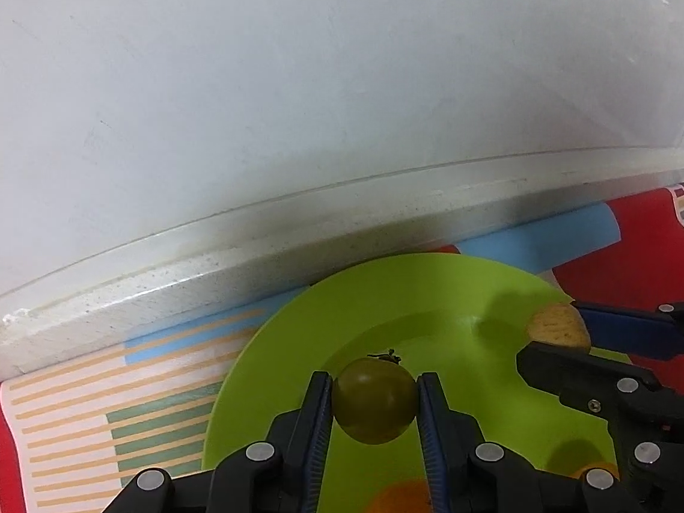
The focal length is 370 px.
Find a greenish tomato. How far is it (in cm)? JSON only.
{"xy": [373, 395], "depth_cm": 10.5}
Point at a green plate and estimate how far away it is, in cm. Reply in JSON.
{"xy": [454, 316], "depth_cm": 18.5}
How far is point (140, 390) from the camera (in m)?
0.151
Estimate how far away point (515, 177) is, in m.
0.206
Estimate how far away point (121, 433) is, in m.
0.141
